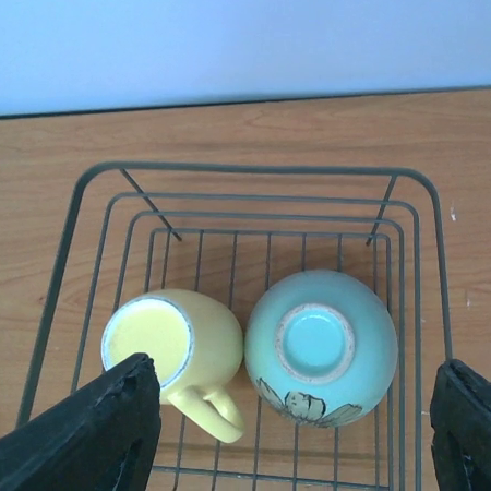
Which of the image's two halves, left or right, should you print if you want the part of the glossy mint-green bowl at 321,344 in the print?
right

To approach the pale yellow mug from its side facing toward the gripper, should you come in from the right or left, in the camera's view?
right

